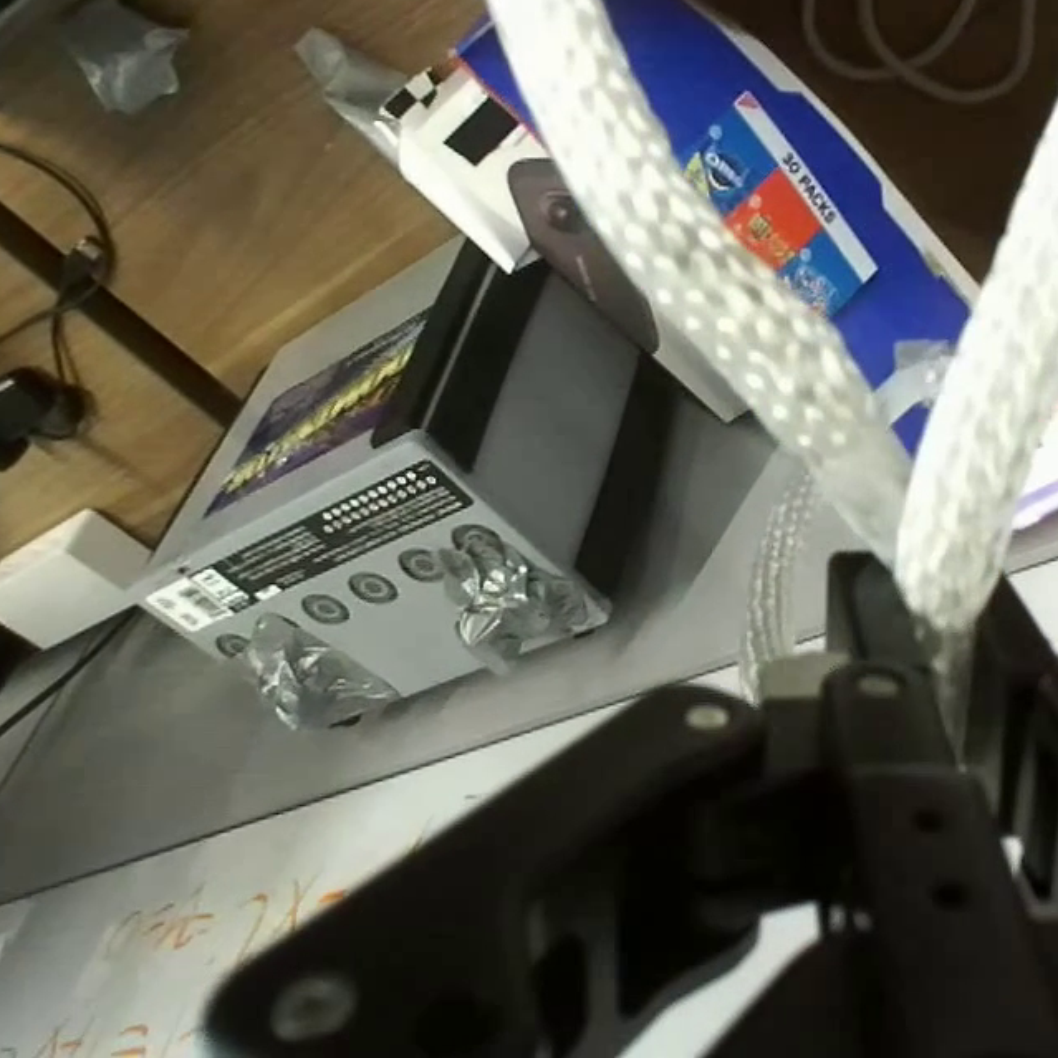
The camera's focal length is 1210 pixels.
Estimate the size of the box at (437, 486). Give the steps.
Real span ≈ 22.7 cm
Opposite edges: (340, 653), (559, 280)
Apparent span = √((559 - 340)² + (653 - 280)²) = 433 px
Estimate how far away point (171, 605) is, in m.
0.633
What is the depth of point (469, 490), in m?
0.539
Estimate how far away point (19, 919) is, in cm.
85.2
